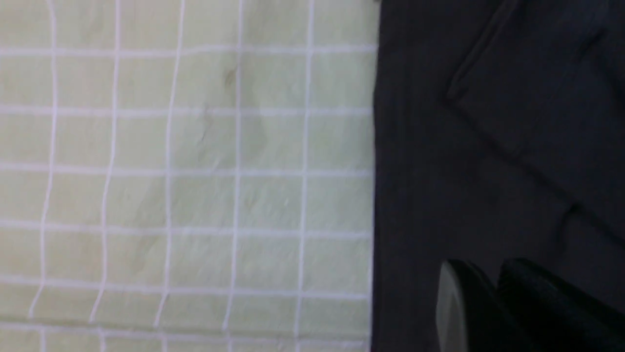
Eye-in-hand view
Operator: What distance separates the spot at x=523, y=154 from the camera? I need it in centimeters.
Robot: It's roughly 27.9 cm from the lens.
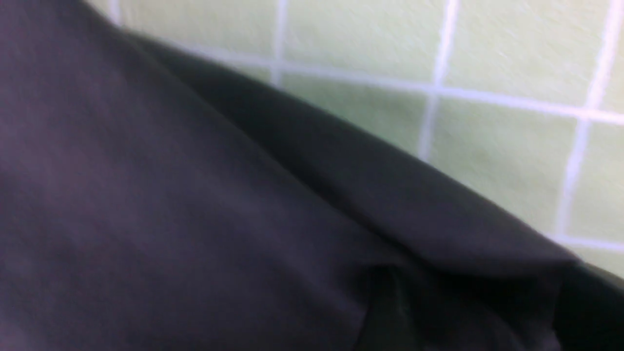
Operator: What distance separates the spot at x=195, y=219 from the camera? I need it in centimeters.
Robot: It's roughly 12.0 cm from the lens.
